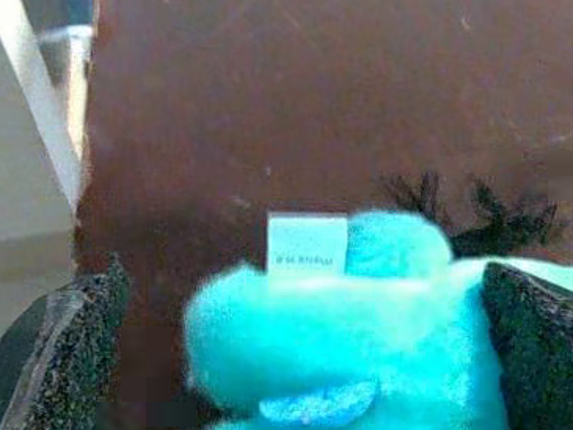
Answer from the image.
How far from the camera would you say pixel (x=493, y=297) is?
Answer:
~4.3in
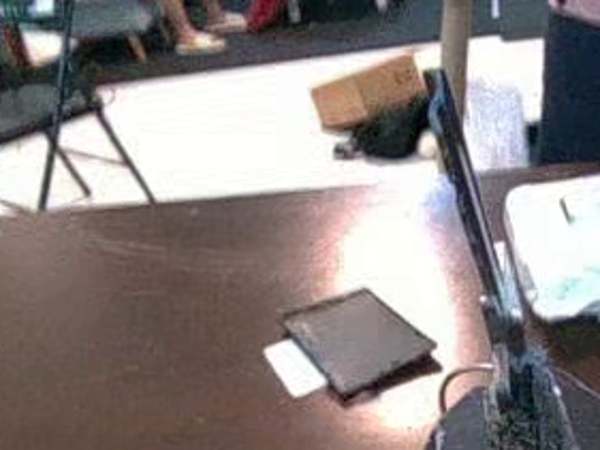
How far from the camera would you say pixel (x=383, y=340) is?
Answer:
~18.2in
